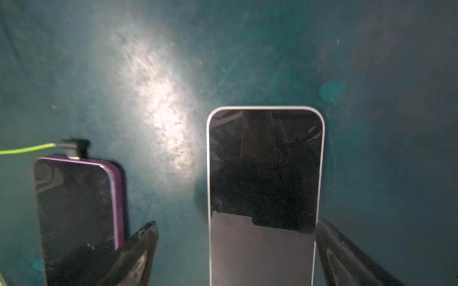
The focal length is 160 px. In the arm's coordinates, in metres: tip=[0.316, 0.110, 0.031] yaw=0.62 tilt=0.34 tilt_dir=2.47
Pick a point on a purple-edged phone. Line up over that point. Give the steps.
Purple-edged phone: pixel (78, 187)
Spot straight below the gripper: (236, 210)
Gap right in the picture: about -0.127 m
Gap up in the picture: about 0.010 m
Picture right, in the arm's axes = (cos(yaw), sin(yaw)) = (cos(0.62), sin(0.62)) = (0.814, 0.581)
Picture up, in the arm's axes = (-sin(yaw), cos(yaw)) = (-0.581, 0.814)
Move = gap right * picture right + gap up * picture up = -0.127 * (0.814, 0.581) + 0.010 * (-0.581, 0.814) = (-0.109, -0.066) m
New position = tip + move = (0.316, 0.110) + (-0.109, -0.066) = (0.207, 0.044) m
Length of the move = sqrt((-0.109)^2 + (-0.066)^2) = 0.127 m
Already lined up (within 0.02 m)? 0.127 >= 0.02, so no
